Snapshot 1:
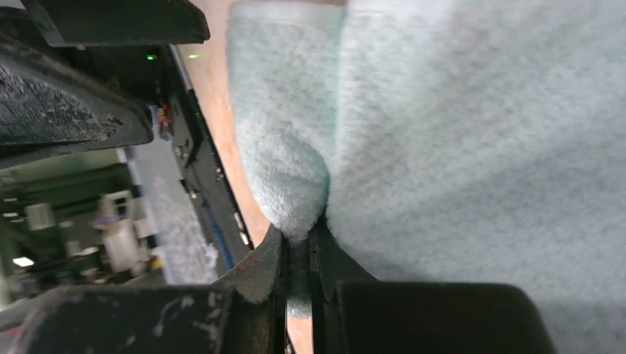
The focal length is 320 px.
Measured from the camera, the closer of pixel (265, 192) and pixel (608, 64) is pixel (608, 64).
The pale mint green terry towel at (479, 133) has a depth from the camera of 3.3 inches.
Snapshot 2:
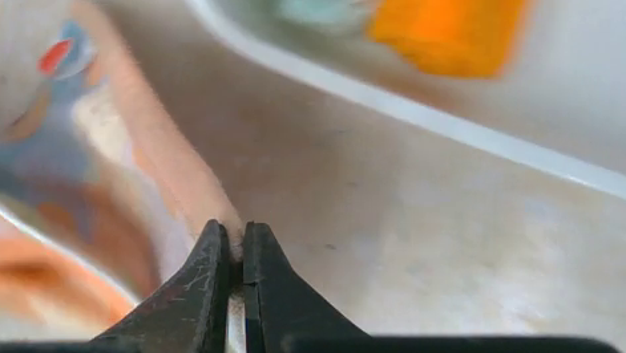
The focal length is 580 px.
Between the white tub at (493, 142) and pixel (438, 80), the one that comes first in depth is the white tub at (493, 142).
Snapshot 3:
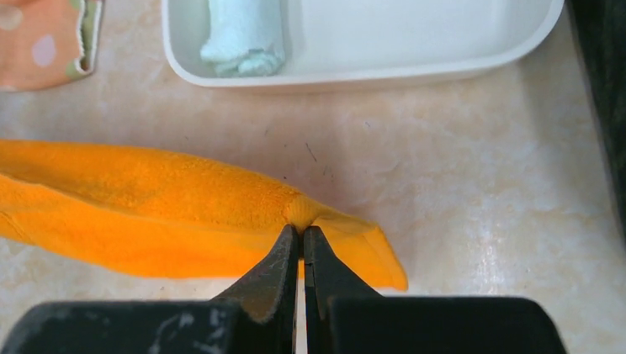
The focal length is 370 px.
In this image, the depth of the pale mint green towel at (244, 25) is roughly 14.3 inches.
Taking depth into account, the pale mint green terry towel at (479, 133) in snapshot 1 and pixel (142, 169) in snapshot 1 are 25.9 inches apart.
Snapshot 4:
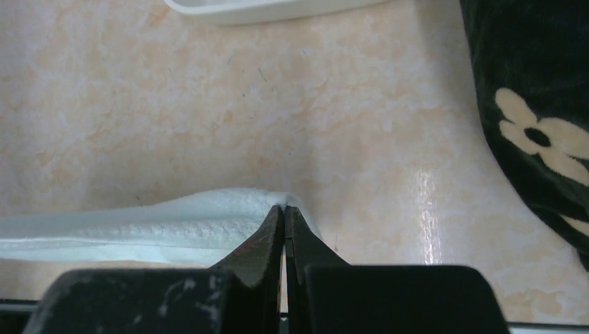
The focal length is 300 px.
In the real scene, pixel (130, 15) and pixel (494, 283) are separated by 25.4 inches, point to point.
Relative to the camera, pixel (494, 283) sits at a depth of 13.9 inches.
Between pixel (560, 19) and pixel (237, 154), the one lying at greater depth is pixel (237, 154).
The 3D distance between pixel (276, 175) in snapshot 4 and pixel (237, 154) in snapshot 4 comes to 2.6 inches.
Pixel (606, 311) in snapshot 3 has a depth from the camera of 12.0 inches.
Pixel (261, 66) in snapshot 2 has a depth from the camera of 12.2 inches.
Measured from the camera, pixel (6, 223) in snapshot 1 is 141.7 inches away.
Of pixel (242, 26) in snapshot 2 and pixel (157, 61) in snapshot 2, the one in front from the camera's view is pixel (242, 26) in snapshot 2.
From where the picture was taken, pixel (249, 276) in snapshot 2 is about 4.1 inches away.
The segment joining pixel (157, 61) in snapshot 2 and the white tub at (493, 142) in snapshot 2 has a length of 7.6 inches.
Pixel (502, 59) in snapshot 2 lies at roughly 10.4 inches from the camera.
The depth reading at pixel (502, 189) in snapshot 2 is 11.5 inches.
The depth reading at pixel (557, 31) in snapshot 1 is 2.8 inches.
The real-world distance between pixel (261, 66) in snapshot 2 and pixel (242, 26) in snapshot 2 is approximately 3.1 inches.
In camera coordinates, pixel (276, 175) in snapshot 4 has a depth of 16.4 inches.
